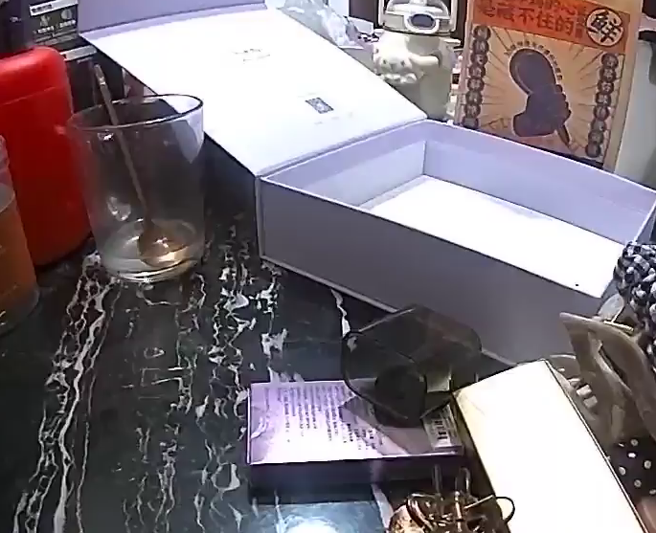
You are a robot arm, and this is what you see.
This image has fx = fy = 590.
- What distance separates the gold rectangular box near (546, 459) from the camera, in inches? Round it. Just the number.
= 8
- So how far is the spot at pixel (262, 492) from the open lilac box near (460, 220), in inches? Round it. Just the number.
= 12
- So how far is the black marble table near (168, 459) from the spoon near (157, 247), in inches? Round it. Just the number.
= 6
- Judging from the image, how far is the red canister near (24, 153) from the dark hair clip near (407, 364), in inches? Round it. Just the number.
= 11
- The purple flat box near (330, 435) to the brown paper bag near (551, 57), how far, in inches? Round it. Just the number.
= 16
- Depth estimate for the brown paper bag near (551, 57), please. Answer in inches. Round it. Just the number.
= 18
